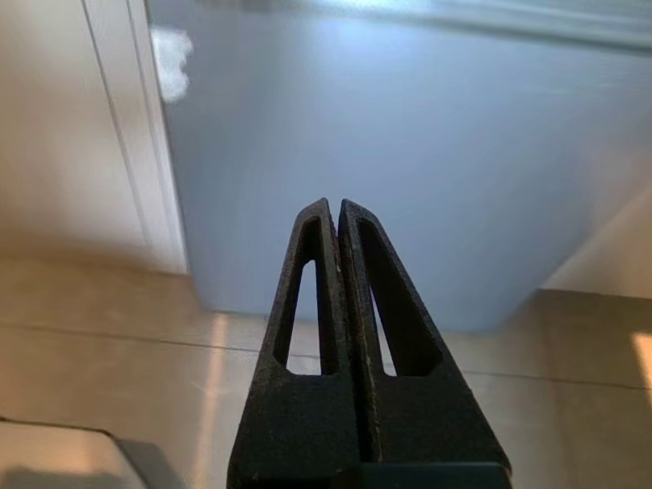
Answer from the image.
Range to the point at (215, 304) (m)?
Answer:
1.065 m
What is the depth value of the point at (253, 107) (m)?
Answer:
0.606 m
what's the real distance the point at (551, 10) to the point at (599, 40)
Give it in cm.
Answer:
6.7 cm
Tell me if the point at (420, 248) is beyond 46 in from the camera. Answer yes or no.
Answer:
No
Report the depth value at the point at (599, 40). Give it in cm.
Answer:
52.7 cm
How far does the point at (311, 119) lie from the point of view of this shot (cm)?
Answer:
61.9 cm
